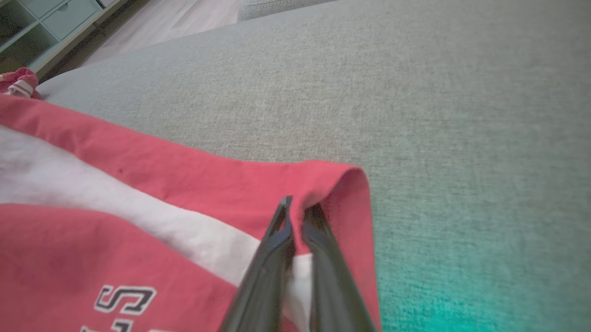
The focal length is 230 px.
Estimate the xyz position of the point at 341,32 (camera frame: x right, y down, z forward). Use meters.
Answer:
(0.036, -0.117, 0.173)

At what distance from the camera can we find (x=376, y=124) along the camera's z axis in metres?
0.117

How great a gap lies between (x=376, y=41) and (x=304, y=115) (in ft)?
0.269

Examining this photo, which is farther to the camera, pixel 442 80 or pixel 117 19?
pixel 117 19

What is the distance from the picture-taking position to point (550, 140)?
0.301 ft

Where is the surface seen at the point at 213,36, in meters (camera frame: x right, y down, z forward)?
(-0.088, -0.159, 0.240)

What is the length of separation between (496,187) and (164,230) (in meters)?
0.146

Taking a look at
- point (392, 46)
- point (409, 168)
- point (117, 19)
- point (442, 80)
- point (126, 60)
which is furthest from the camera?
point (117, 19)

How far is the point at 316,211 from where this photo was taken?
0.296 feet

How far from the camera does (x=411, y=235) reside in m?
0.088

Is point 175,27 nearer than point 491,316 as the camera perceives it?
No

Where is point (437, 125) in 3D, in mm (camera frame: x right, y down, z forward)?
(68, -28, 108)

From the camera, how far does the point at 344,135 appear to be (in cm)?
11.8

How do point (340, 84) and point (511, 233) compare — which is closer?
point (511, 233)

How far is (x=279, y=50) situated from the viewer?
0.182 metres

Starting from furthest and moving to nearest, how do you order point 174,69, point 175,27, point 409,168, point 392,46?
point 175,27
point 174,69
point 392,46
point 409,168

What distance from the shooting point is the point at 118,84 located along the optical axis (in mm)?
237

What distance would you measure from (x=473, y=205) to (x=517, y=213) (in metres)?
0.015

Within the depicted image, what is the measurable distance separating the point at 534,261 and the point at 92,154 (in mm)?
233

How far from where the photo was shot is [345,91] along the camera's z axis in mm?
135

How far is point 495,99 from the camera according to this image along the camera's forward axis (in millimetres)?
108

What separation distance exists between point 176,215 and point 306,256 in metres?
0.075
